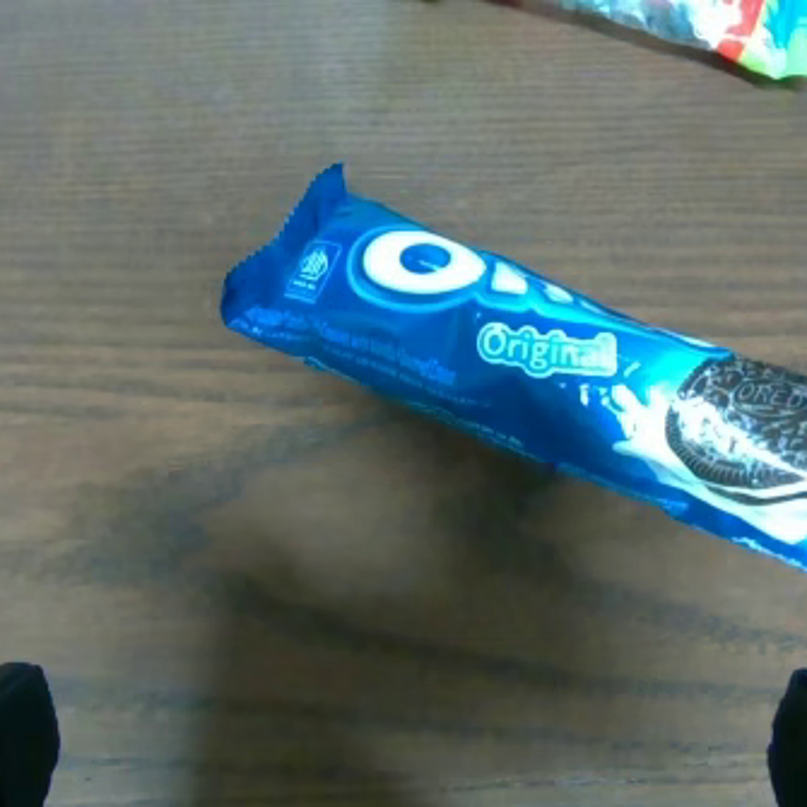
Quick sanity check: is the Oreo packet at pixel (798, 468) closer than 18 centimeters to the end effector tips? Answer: yep
